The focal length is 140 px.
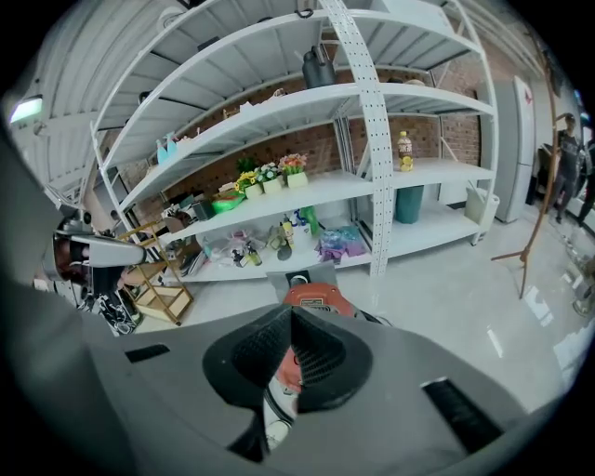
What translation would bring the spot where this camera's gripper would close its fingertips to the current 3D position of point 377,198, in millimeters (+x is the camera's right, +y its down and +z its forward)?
(401, -235, 483)

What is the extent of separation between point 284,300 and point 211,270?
3.214ft

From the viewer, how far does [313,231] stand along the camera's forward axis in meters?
1.11

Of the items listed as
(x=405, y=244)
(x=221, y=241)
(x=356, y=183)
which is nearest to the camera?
(x=356, y=183)

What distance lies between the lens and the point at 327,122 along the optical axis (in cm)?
86.3

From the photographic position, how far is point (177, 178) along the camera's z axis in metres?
1.12

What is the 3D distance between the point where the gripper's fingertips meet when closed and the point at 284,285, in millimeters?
470

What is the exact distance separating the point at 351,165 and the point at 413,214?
599 mm

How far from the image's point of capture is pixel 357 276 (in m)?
0.89

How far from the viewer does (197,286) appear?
1.22m

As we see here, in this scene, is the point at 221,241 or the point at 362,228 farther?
the point at 221,241

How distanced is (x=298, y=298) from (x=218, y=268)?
3.124 ft

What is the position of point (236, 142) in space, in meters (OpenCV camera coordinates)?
(-0.413, -0.681, 0.859)

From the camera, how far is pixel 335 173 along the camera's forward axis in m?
0.94

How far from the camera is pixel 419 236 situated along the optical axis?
0.76 meters

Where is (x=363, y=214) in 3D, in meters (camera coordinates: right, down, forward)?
(0.640, -0.213, 1.216)

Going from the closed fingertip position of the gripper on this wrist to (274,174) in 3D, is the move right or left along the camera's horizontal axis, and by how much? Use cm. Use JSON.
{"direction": "left", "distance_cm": 10.8}

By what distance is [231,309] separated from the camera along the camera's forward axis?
0.93 m

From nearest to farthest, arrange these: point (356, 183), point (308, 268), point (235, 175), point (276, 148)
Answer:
point (308, 268)
point (356, 183)
point (276, 148)
point (235, 175)

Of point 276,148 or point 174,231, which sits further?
point 276,148

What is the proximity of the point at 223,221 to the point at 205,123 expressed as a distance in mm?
1046

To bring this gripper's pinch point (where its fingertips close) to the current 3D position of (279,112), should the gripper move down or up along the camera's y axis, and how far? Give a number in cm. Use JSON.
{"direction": "up", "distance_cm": 58.5}

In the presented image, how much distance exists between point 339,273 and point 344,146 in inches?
37.95

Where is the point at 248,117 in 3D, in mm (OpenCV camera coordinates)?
(-182, -481, 449)

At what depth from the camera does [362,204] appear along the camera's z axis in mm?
1184

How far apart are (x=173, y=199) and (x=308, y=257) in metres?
1.35
